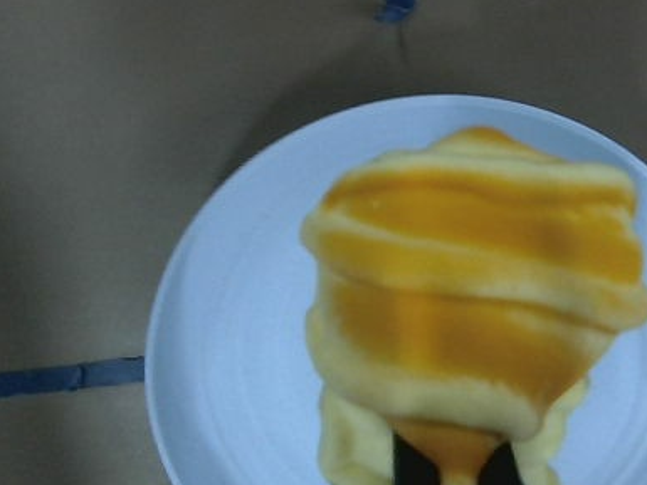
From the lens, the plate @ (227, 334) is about 284 mm away.
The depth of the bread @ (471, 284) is 148 mm.
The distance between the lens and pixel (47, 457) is 331 mm.
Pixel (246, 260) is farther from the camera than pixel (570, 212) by 121 mm.
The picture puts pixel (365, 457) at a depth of 154 mm.
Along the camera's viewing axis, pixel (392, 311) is 151 mm out.
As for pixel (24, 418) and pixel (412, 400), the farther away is pixel (24, 418).
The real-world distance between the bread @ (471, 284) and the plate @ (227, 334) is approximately 151 mm.
